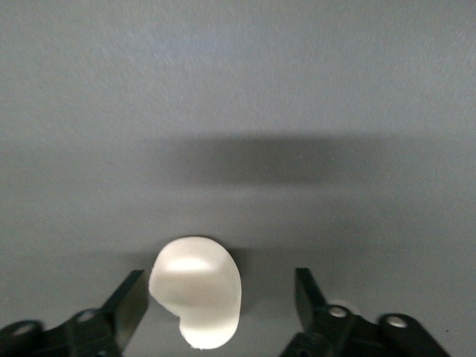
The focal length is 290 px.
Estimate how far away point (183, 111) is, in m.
0.151
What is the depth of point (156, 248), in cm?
17.1
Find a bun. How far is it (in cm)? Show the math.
Position in the image: (197, 291)
Edge pixels: (167, 245), (234, 332)
Apparent size = sqrt((234 - 167)^2 + (332 - 245)^2) = 110 px
Real size ≈ 6.4 cm
Distance from the camera = focal length * real size / apparent size = 290 * 6.4 / 110 = 16.9 cm
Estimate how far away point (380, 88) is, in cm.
15.1
